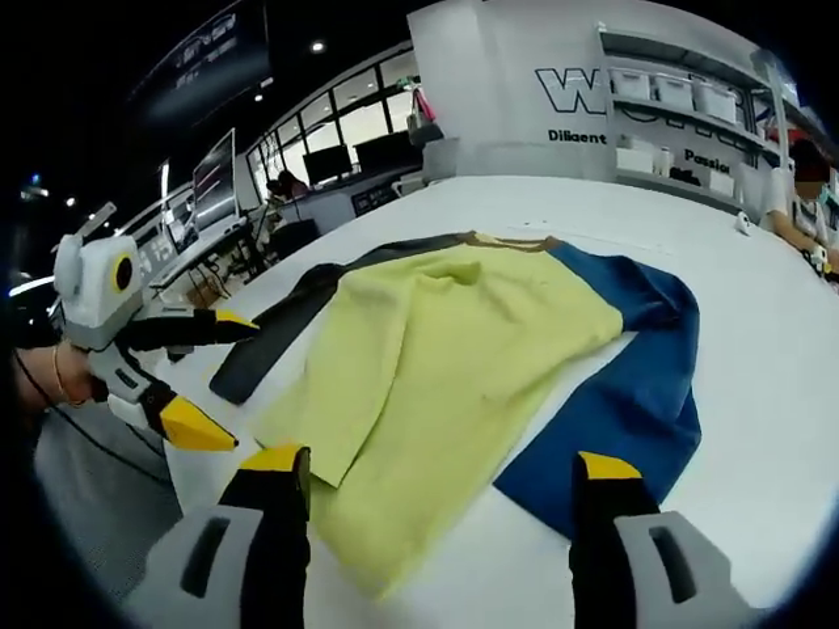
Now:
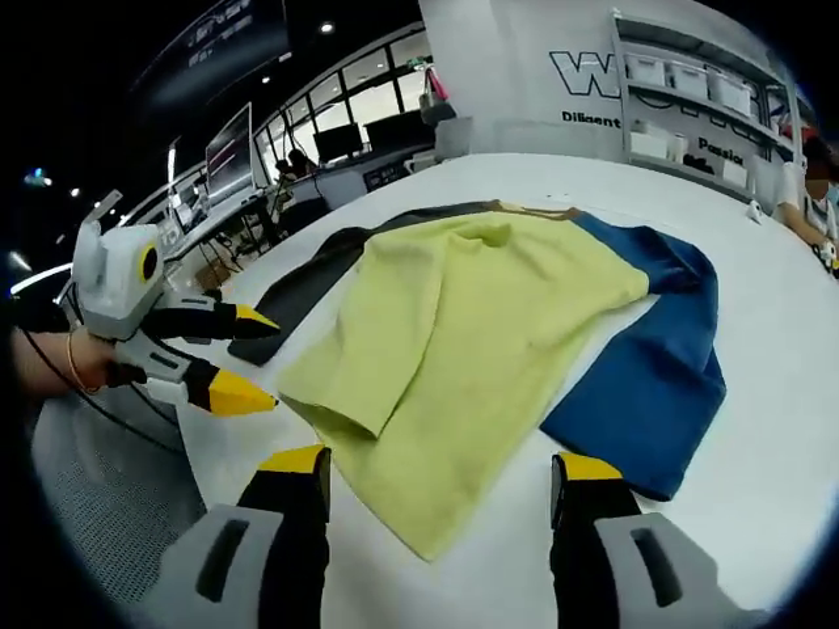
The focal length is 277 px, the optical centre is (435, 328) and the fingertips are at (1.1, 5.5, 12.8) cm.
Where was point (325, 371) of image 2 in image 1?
[292, 418]
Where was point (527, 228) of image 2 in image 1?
[498, 266]
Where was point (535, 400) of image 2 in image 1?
[492, 454]
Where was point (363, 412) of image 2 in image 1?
[324, 461]
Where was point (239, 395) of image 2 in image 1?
[197, 429]
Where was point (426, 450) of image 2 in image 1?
[383, 502]
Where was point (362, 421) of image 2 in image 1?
[321, 473]
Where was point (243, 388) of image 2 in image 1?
[200, 422]
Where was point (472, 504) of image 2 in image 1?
[421, 556]
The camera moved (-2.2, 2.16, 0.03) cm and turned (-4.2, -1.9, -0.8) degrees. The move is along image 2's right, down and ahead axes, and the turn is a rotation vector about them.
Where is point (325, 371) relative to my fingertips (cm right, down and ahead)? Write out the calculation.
Match in image 1: (292, 418)
Lens distortion: too large to triangulate
Depth by eye ≈ 19.0 cm
Right of the camera ≈ -8.1 cm
Down from the camera ≈ 3.2 cm
Offset = (right, down, depth) − fingertips = (-8.1, 3.2, 19.0) − (1.1, 5.5, 12.8) = (-9.2, -2.3, 6.2) cm
If I closed now, would that point be between the fingertips? no
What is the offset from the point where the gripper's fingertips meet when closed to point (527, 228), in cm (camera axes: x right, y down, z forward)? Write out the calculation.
Match in image 1: (498, 266)
Lens distortion: too large to triangulate
Depth by eye ≈ 26.8 cm
Right of the camera ≈ 9.7 cm
Down from the camera ≈ -10.5 cm
Offset = (right, down, depth) − fingertips = (9.7, -10.5, 26.8) − (1.1, 5.5, 12.8) = (8.6, -16.0, 14.0) cm
If I closed now, would that point be between the fingertips? no
